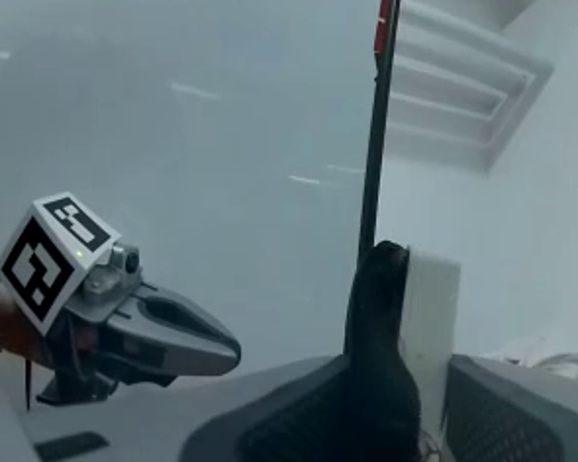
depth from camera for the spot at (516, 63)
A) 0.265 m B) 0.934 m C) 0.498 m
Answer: B)
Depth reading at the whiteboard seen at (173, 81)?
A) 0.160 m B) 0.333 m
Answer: B)
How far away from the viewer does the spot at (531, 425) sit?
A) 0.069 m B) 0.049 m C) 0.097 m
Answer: B)
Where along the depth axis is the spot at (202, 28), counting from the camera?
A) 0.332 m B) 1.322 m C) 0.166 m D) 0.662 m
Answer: A)
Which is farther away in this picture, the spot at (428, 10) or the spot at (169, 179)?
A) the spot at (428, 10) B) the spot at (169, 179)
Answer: A)
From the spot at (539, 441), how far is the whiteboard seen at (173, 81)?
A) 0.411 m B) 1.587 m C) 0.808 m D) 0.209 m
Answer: A)
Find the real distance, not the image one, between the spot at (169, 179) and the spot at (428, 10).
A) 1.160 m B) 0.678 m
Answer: A)
